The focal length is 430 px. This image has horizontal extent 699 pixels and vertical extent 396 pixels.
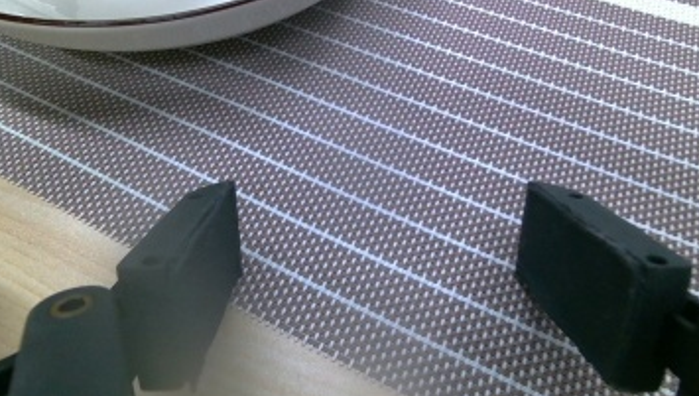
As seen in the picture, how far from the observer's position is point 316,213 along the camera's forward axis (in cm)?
11.4

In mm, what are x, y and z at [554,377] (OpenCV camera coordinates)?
(45, 39, 95)

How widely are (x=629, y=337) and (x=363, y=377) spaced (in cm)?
5.2

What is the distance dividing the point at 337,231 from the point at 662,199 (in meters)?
0.088

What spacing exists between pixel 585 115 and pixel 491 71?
0.031 m

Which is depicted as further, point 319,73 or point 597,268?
point 319,73

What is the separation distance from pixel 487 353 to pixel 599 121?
0.080m

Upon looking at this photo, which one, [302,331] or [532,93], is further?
[532,93]

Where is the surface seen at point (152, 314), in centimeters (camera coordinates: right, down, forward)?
(-2.9, 1.7, 6.3)

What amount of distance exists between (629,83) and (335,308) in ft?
0.383

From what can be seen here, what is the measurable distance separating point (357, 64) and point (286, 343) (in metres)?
0.089

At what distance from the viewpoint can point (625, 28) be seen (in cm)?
14.8

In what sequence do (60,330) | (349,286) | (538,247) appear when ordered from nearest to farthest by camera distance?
(60,330) < (538,247) < (349,286)

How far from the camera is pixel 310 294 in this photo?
0.103 m

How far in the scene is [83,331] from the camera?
5.5cm

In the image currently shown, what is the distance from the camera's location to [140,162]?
120 millimetres

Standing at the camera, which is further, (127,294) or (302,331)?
(302,331)

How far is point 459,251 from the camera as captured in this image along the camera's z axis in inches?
4.29

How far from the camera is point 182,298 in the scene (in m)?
0.065

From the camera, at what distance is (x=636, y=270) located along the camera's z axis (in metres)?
0.063

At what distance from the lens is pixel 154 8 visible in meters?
0.140

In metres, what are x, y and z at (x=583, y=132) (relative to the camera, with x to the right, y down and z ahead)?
(0.069, -0.019, 0.127)

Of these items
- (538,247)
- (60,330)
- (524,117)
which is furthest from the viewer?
(524,117)
